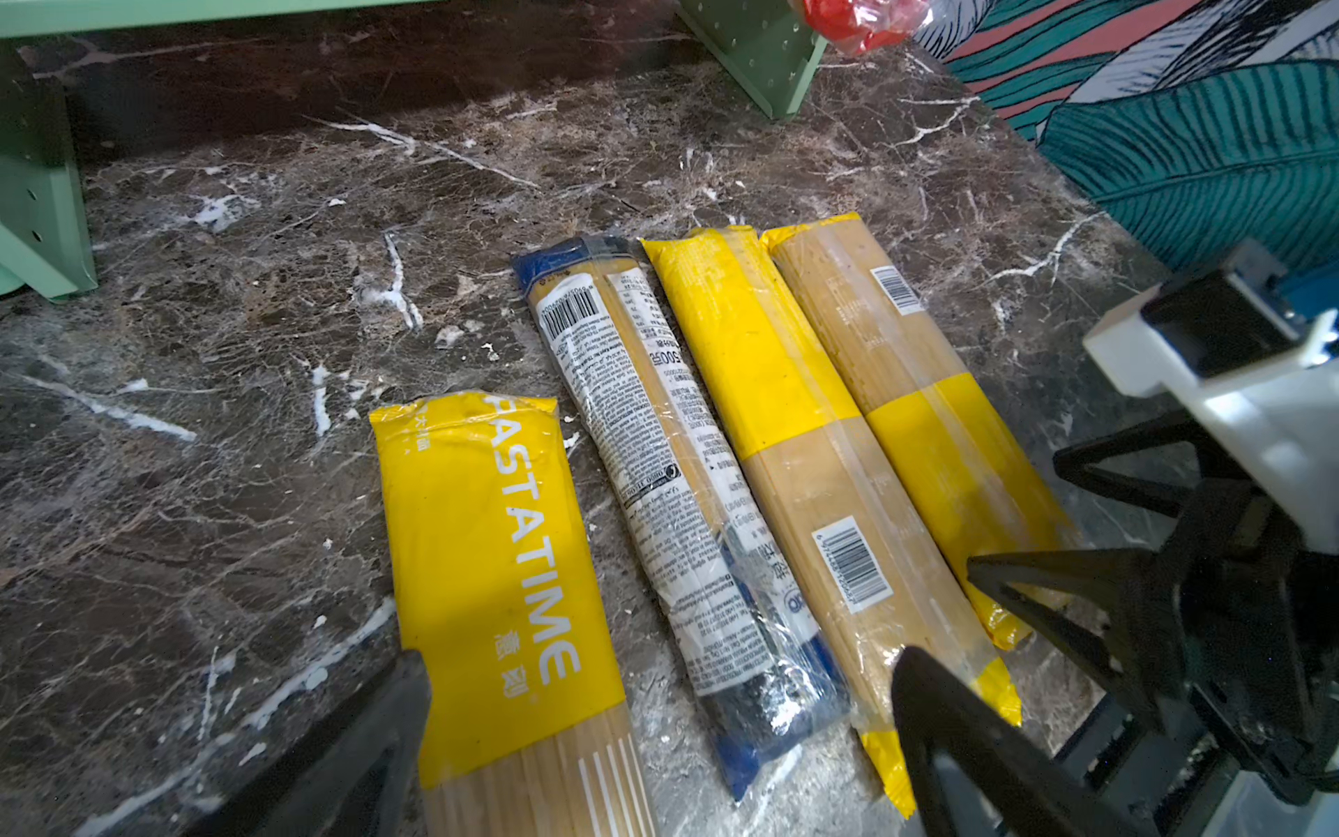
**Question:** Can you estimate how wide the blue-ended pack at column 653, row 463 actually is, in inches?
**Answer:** Around 2.4 inches, I'd say.

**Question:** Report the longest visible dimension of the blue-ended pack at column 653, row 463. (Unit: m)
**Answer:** It's about 0.265 metres long.

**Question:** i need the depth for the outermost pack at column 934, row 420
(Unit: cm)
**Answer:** Roughly 28.1 centimetres.

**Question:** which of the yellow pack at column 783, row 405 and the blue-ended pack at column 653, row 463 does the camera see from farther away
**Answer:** Farther: the yellow pack

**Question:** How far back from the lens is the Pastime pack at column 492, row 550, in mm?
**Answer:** 202 millimetres.

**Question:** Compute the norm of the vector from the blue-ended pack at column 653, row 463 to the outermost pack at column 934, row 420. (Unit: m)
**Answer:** Estimated: 0.177 metres.

